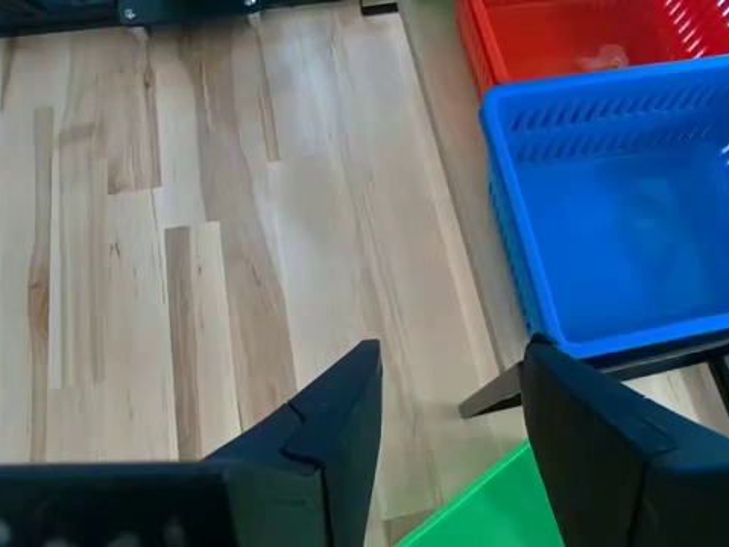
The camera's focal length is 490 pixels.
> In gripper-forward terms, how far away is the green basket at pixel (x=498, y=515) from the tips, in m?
0.169 metres.
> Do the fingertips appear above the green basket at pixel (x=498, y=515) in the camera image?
Yes.
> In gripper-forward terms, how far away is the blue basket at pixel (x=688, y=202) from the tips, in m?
0.251 metres.
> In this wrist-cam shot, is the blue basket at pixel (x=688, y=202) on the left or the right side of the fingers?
Right.
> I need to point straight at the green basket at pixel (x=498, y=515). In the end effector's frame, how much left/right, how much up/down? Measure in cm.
5.0 centimetres to the right and 22.5 centimetres down.
